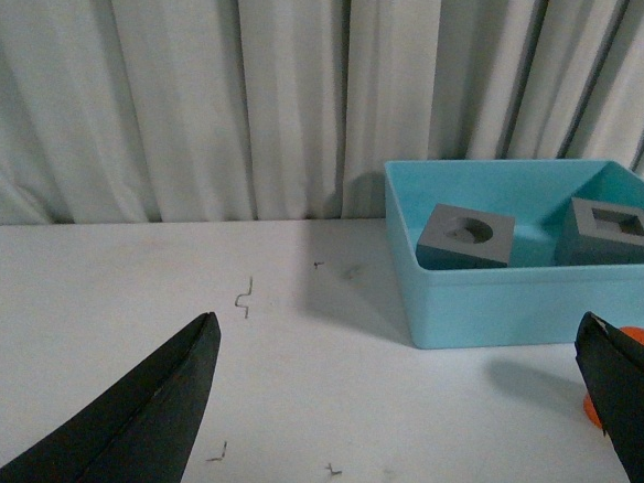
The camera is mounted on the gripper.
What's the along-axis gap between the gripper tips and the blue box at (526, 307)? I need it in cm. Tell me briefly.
The approach depth from the fingertips to the blue box at (526, 307) is about 23.0 cm.
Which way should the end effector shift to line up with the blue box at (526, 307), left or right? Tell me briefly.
To line up with the blue box at (526, 307), the gripper must shift right.
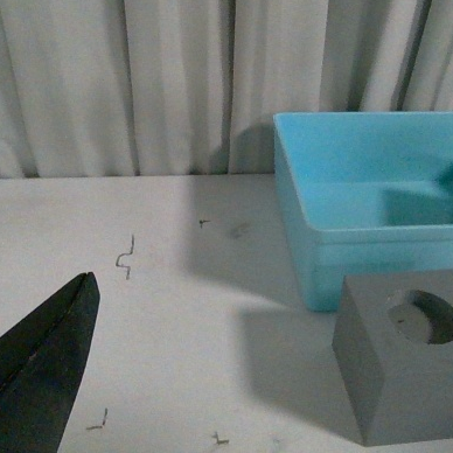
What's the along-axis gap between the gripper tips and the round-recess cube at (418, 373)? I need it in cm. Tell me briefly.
The approach depth from the fingertips to the round-recess cube at (418, 373) is about 10.8 cm.
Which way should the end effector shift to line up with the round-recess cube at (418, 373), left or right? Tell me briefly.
To line up with the round-recess cube at (418, 373), the gripper must shift right.
